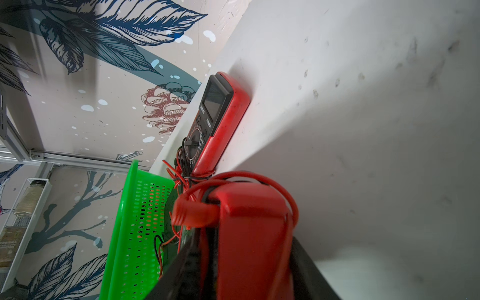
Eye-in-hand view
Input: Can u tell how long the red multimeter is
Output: Approximately 0.138 m
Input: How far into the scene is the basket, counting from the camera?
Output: Approximately 0.263 m
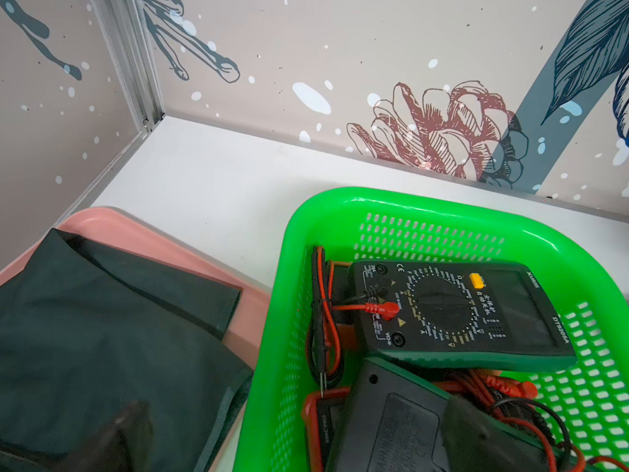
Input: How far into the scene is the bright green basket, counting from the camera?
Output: Approximately 0.218 m
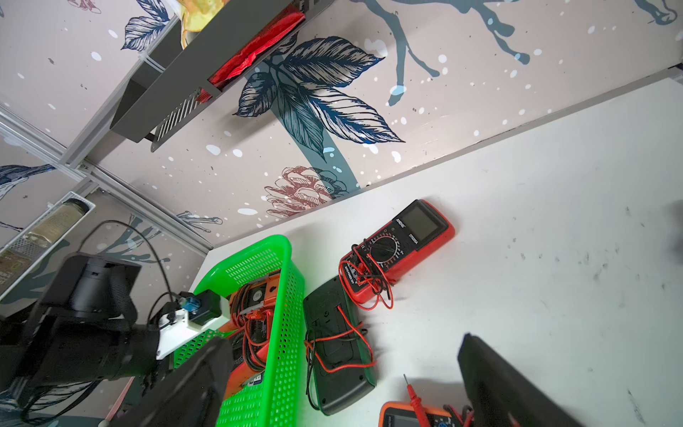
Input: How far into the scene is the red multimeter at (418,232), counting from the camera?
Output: Approximately 0.380 m
